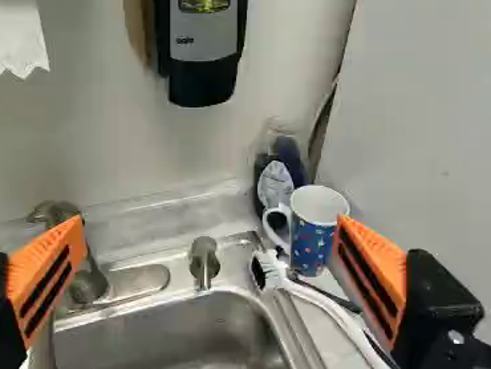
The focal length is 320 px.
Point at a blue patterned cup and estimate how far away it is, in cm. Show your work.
Position in the image: (316, 209)
Edges: (287, 246), (345, 201)
Apparent size = sqrt((345 - 287)^2 + (246 - 201)^2) = 73 px
Actual size: about 11.9 cm
Depth = focal length * actual size / apparent size = 320 * 11.9 / 73 = 52.2 cm
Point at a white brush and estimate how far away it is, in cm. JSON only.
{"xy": [268, 272], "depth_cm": 50.0}
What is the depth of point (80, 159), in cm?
50.4
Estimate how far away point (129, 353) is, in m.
0.53
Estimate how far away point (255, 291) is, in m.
0.52
